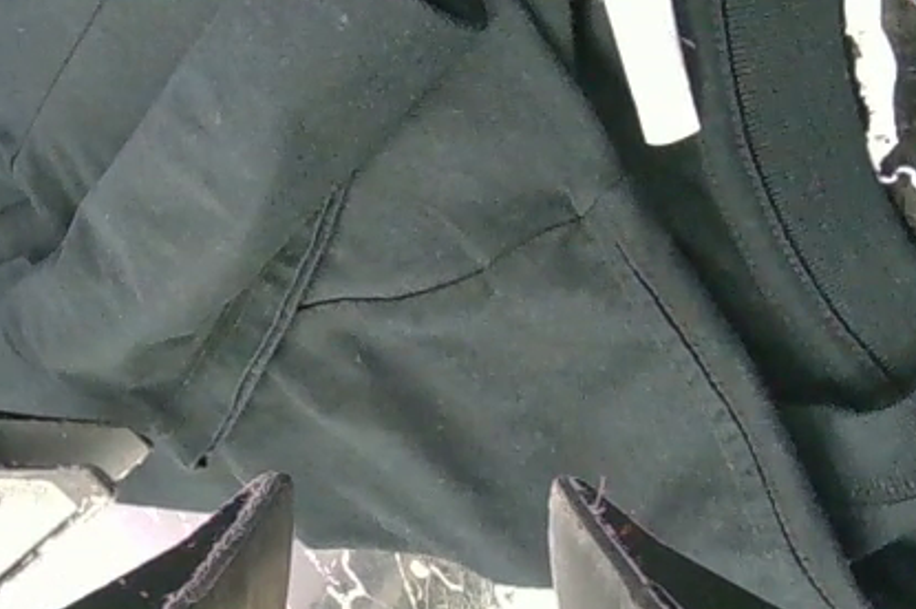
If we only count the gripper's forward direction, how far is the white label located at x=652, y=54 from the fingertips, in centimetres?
Around 7.2 centimetres.
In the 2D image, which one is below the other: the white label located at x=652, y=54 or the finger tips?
The finger tips.
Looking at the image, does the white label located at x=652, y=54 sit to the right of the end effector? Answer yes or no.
Yes.
